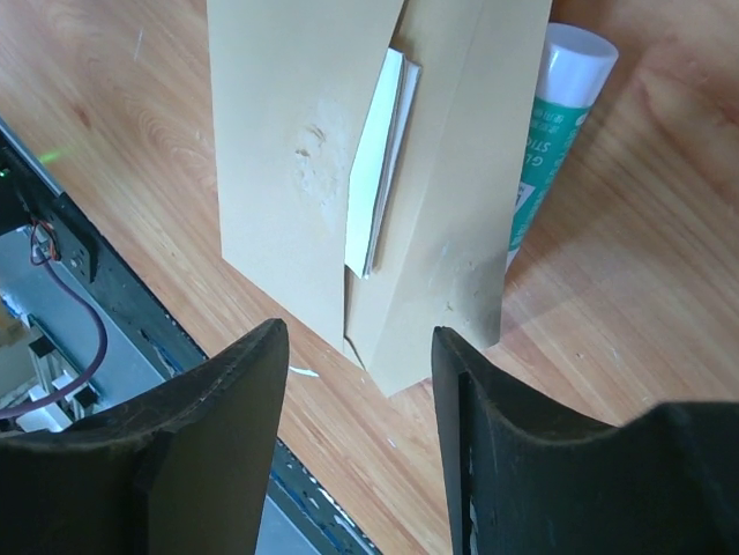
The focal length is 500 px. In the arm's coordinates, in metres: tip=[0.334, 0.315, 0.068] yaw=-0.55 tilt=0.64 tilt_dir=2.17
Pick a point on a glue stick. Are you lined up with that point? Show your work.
Glue stick: at (577, 52)
Going straight down, the gripper lands at: (437, 258)
Offset right in the image ≈ 0.039 m
Offset up in the image ≈ 0.078 m
Image right, in the arm's axes = (cos(yaw), sin(yaw)) = (cos(-0.55), sin(-0.55)) = (0.853, -0.523)
Image up, in the arm's axes = (-sin(yaw), cos(yaw)) = (0.523, 0.853)
Move = offset right × image right + offset up × image up = 0.039 × (0.853, -0.523) + 0.078 × (0.523, 0.853) = (0.074, 0.046) m
Goal = tip + move = (0.334, 0.315) + (0.074, 0.046) = (0.408, 0.361) m
Distance to move = √(0.074² + 0.046²) = 0.087 m
Lined up (within 0.02 m)? 0.087 ≥ 0.02, so no
